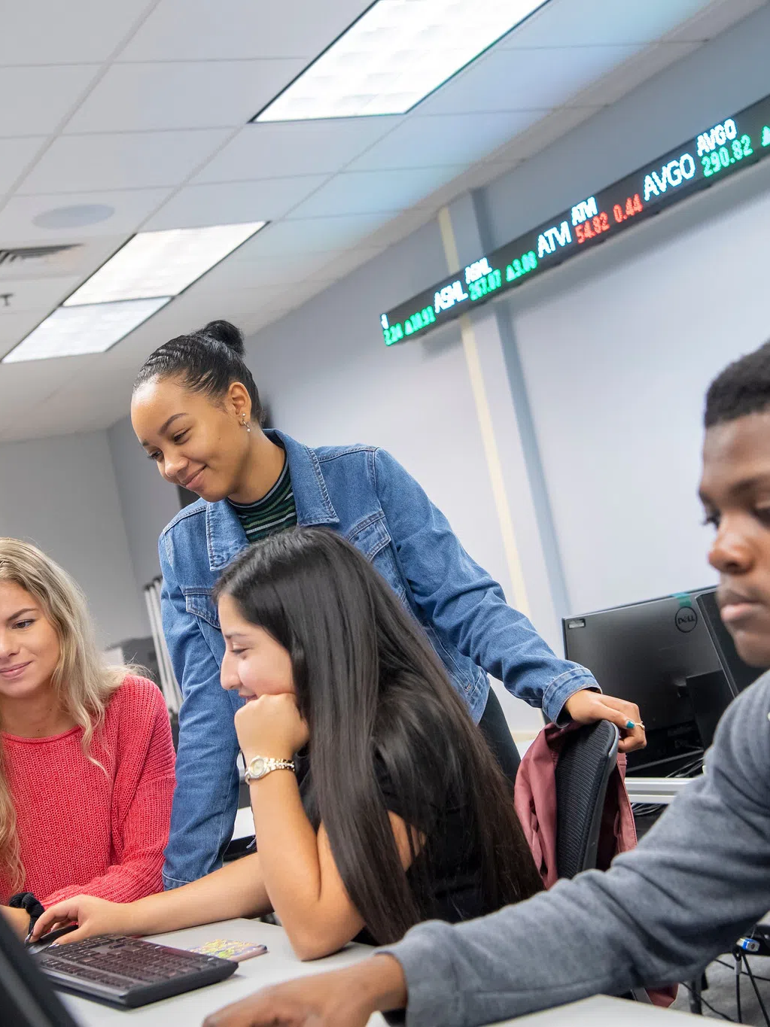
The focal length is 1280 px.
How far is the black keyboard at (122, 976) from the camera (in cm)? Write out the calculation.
Edges: (33, 952), (236, 968)
Actual size ≈ 22.3 cm
Size in pixels = √((236 − 33)² + (968 − 952)²) = 204 px
Distance from the camera = focal length × actual size ÷ size in pixels = 1280 × 22.3 ÷ 204 = 139.9 cm
